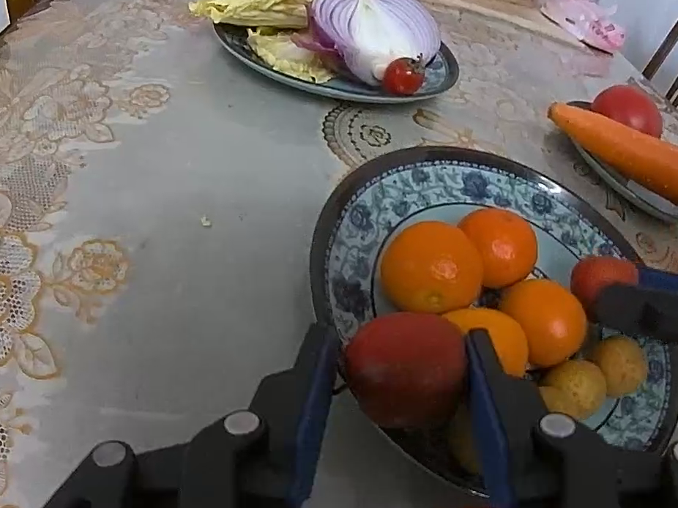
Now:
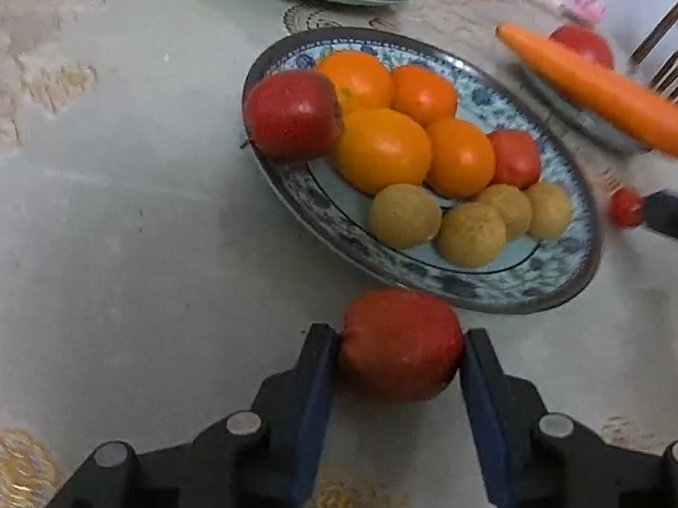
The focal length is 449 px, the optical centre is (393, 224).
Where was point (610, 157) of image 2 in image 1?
[667, 231]
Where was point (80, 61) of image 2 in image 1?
[102, 236]
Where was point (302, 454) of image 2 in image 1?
on the gripper
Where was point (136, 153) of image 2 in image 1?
[205, 374]
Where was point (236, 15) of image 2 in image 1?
[269, 137]
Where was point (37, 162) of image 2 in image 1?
[91, 399]
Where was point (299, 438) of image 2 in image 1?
on the gripper
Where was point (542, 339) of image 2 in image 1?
hidden
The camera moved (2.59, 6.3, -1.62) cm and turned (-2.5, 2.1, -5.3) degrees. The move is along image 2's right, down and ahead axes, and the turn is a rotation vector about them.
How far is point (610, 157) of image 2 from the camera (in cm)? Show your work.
In image 1: (667, 231)
Lens distortion: too large to triangulate
Depth ≈ 31.7 cm
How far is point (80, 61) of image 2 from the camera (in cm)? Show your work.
In image 1: (102, 236)
Lens distortion: too large to triangulate
Depth ≈ 16.1 cm
